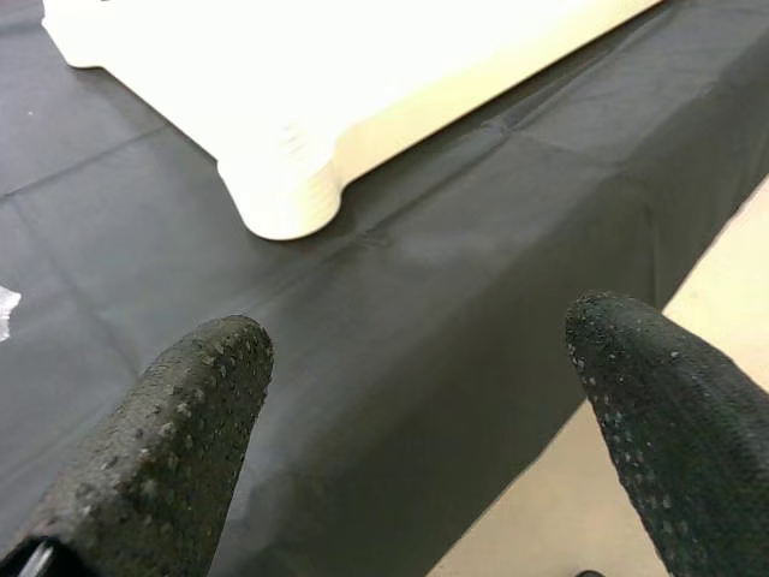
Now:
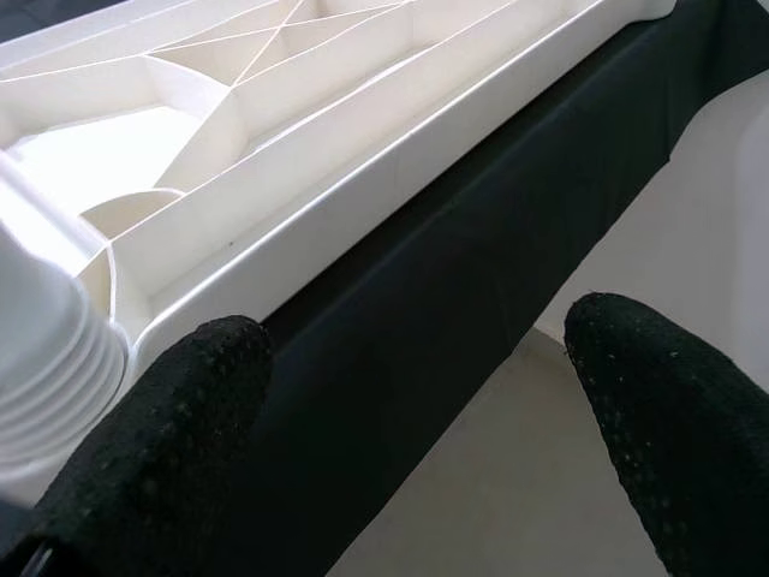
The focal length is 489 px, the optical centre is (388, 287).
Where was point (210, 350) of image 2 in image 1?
on the gripper
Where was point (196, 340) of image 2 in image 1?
on the gripper
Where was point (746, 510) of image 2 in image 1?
on the gripper
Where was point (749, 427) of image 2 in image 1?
on the gripper
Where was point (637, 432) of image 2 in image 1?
on the gripper
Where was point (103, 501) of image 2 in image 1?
on the gripper
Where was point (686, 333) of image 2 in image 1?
on the gripper
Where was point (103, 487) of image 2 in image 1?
on the gripper
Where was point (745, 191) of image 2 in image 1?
out of view
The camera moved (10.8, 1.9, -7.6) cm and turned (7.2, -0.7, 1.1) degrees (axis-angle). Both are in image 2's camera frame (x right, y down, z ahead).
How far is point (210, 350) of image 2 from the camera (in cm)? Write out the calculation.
Match in image 1: it moves with the camera, so can't triangulate
Estimated depth ≈ 8.0 cm
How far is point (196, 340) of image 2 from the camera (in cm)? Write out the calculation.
Match in image 1: it moves with the camera, so can't triangulate
Estimated depth ≈ 8.3 cm
